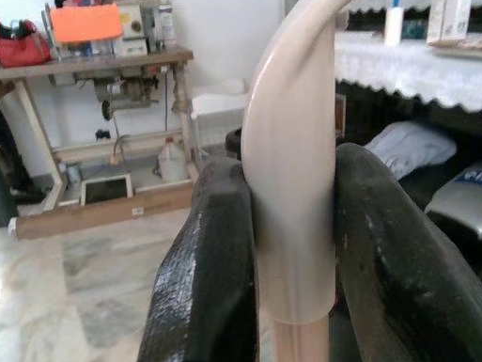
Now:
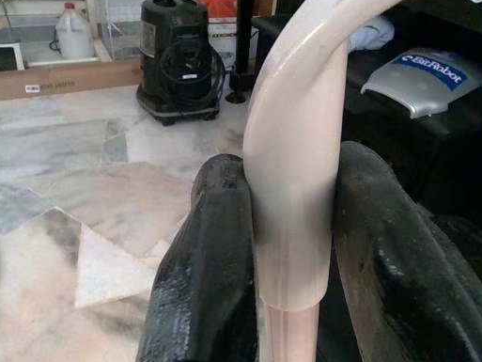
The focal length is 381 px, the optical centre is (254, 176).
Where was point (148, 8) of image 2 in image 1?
[230, 139]
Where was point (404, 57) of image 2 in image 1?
[467, 174]
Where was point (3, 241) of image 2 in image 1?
[106, 355]
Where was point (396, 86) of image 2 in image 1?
[460, 205]
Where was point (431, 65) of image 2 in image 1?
out of view
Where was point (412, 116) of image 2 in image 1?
[481, 237]
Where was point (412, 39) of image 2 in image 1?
[475, 153]
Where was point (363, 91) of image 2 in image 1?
[427, 211]
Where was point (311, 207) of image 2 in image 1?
moved
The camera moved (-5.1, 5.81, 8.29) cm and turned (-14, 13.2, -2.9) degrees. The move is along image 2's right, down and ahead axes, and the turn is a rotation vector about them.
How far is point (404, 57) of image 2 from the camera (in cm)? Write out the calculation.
Same point in image 1: (467, 174)
Lens distortion: small
Without the rotation = (467, 174) rotated by (14, -13.2, 2.9) degrees = (369, 91)
Parallax in x = 369 - 404 = -35 px
Pixels from centre = 369 - 254 = 115 px
Depth = (focal length · move right - pixels from centre · move ahead) / parallax = (381 · (-5.1) - 115 · 8.29) / (-35) = (-1943.1 - 953.35) / (-35) = -2896.45 / (-35) = 82.8 cm
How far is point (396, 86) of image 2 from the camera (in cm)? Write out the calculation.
Same point in image 1: (460, 205)
Lens distortion: small
Without the rotation = (460, 205) rotated by (14, -13.2, 2.9) degrees = (359, 120)
Parallax in x = 359 - 396 = -37 px
Pixels from centre = 359 - 254 = 105 px
Depth = (focal length · move right - pixels from centre · move ahead) / parallax = (381 · (-5.1) - 105 · 8.29) / (-37) = (-1943.1 - 870.45) / (-37) = -2813.55 / (-37) = 76.0 cm
